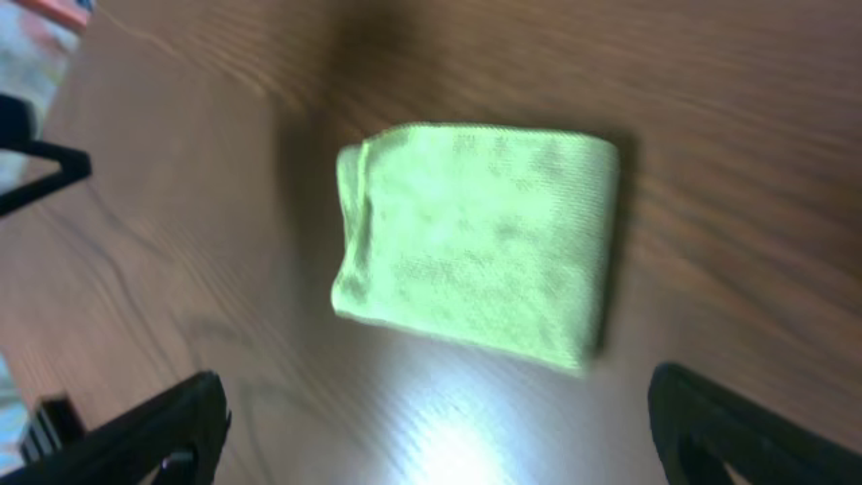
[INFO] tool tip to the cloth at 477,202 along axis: 6 inches.
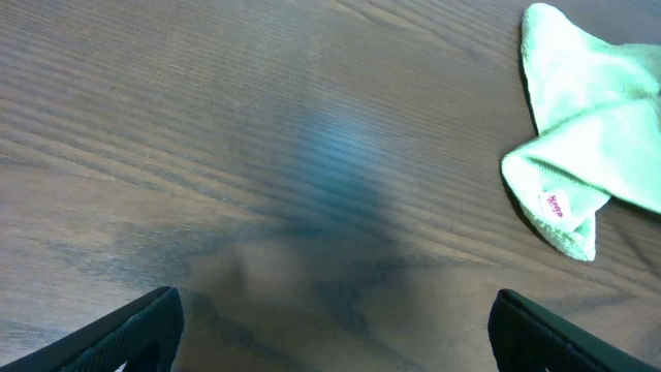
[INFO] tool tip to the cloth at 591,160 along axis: 6 inches.
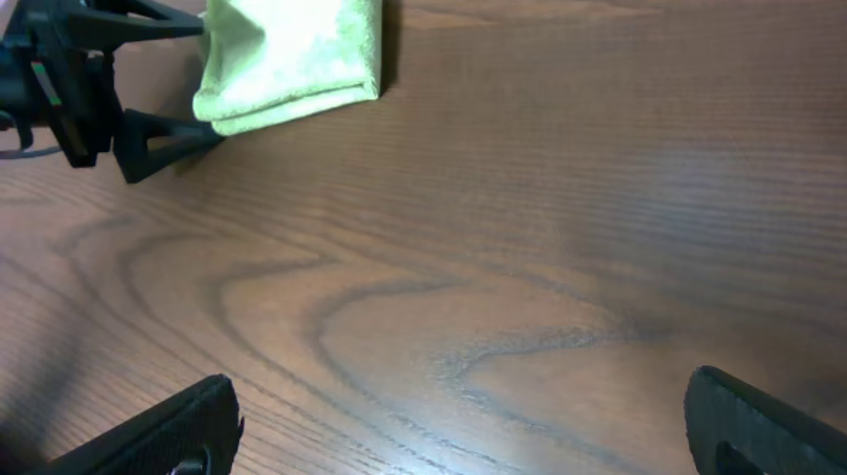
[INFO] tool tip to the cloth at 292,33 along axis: 11 inches.
